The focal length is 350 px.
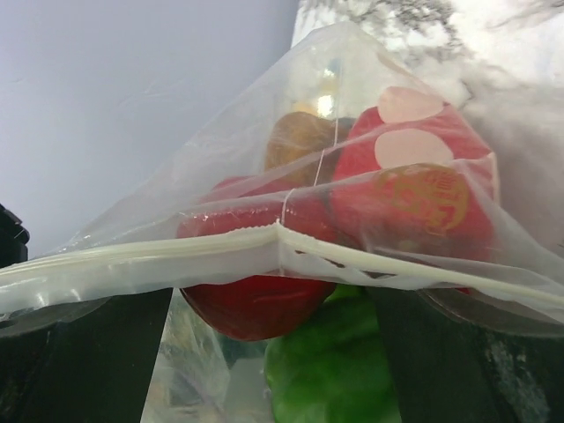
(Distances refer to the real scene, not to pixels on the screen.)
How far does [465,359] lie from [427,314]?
0.018m

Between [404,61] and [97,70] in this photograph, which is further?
[97,70]

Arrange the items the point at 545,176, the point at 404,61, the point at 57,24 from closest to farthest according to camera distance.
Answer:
the point at 545,176 → the point at 404,61 → the point at 57,24

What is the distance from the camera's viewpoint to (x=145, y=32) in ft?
1.739

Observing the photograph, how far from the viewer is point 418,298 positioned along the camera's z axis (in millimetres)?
95

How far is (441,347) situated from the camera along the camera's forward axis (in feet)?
0.265

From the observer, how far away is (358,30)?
32.9 cm

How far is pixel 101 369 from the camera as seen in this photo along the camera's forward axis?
0.293ft

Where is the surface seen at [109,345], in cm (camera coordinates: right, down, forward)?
(-4.8, 3.6, 9.3)

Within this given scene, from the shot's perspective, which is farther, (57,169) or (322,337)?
(57,169)

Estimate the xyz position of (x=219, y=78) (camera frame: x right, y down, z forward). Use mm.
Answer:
(-109, -226, 581)

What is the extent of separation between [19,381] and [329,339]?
124 millimetres

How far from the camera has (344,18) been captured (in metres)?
0.365

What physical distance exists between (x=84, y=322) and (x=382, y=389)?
0.391 feet

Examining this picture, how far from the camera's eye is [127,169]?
608 mm

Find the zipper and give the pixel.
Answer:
[176,248]

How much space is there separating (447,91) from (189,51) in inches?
18.21

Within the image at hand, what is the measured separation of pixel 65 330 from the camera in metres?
0.075
